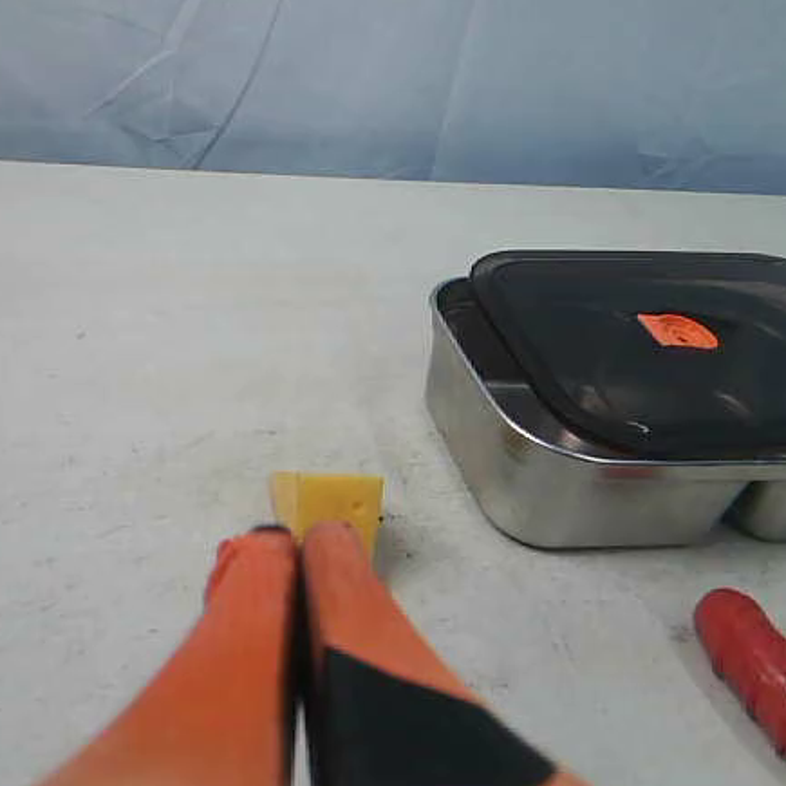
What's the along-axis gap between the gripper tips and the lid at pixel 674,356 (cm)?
roughly 27.6 cm

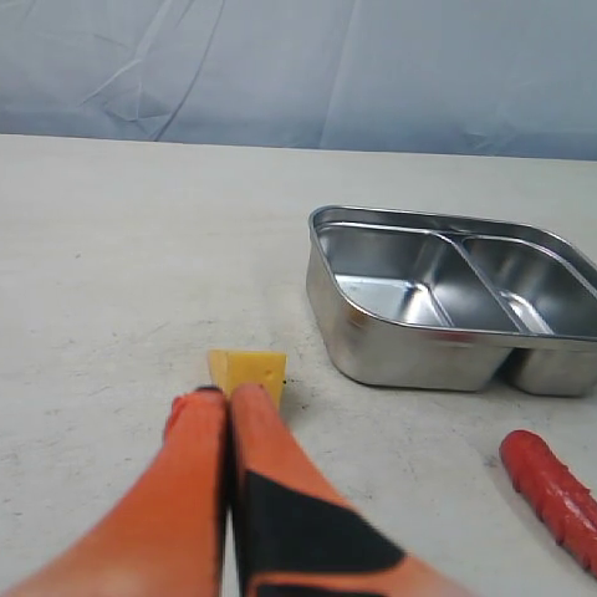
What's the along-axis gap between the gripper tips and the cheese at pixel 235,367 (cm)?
roughly 19.6 cm

